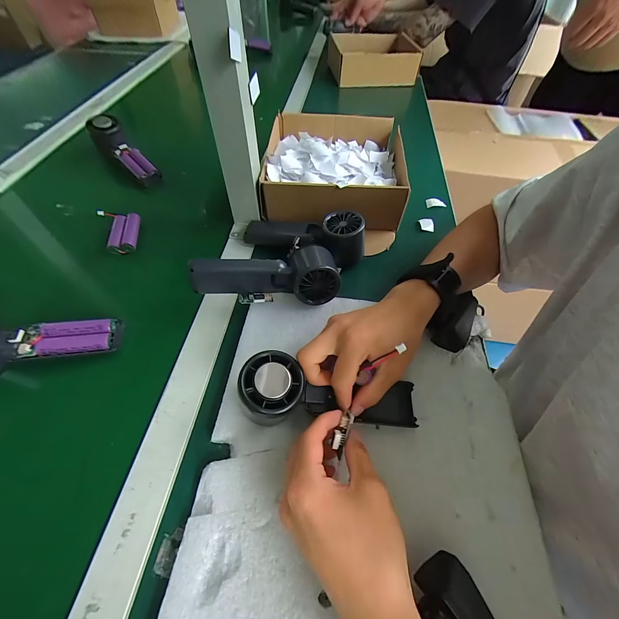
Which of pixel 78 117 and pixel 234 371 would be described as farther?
pixel 78 117

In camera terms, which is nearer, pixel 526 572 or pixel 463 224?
pixel 526 572

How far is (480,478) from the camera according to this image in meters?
0.251

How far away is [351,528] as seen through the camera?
6.83 inches

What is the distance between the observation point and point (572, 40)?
67.2 centimetres

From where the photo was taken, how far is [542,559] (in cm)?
22.1

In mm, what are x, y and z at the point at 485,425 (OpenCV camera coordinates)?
(168, 110, 280)

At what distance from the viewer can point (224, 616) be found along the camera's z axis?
0.665 ft

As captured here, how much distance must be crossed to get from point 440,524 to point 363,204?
14.18 inches

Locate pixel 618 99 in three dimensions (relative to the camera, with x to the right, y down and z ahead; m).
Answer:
(0.907, -0.617, 0.861)

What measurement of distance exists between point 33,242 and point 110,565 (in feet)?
1.916

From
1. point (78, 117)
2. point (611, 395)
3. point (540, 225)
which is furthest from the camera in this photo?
point (78, 117)

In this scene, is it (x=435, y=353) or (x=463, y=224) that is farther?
(x=463, y=224)

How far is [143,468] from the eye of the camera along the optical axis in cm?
26.1

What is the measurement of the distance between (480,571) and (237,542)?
184 millimetres

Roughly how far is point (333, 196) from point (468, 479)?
346 millimetres

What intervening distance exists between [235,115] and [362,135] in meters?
0.330

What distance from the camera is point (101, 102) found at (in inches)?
26.77

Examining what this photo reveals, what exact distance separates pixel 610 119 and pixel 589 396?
3.881 ft

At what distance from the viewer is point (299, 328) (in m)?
0.337

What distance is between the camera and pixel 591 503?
199 mm

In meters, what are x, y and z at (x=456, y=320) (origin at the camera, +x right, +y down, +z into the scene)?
(0.154, 0.011, 0.306)

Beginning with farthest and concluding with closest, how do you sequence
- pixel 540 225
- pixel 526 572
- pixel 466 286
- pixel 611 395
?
pixel 466 286
pixel 540 225
pixel 526 572
pixel 611 395
